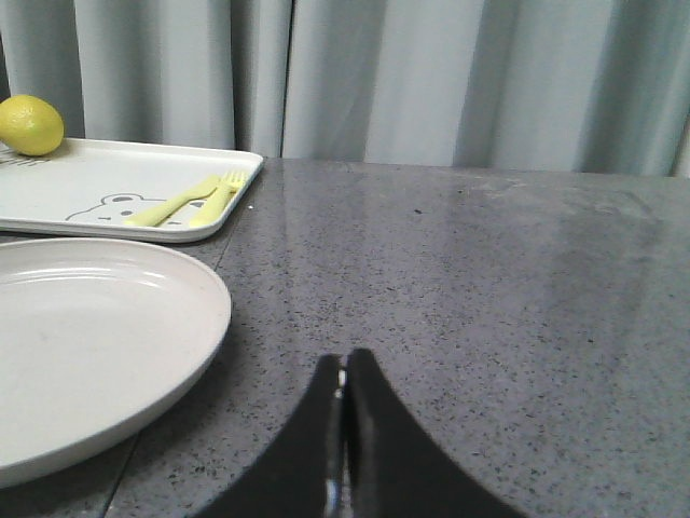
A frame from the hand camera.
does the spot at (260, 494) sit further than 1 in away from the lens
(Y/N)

Y.

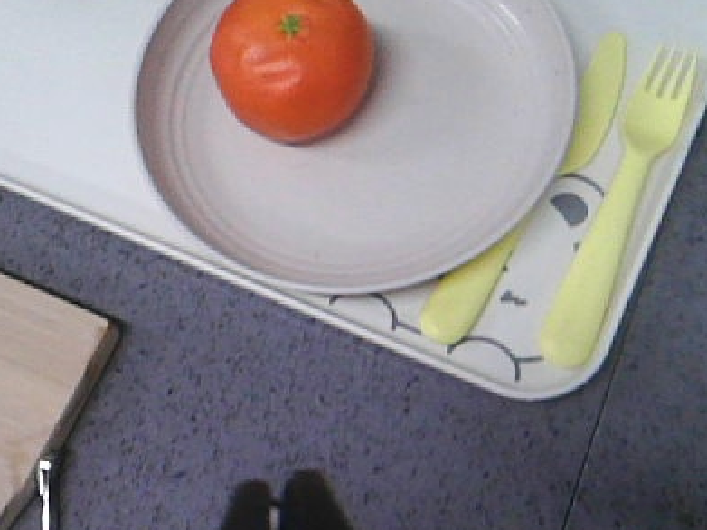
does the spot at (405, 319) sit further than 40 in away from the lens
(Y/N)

N.

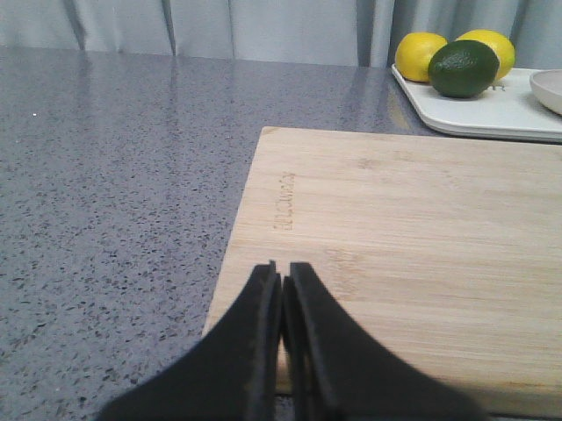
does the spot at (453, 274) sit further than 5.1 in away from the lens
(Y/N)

Y.

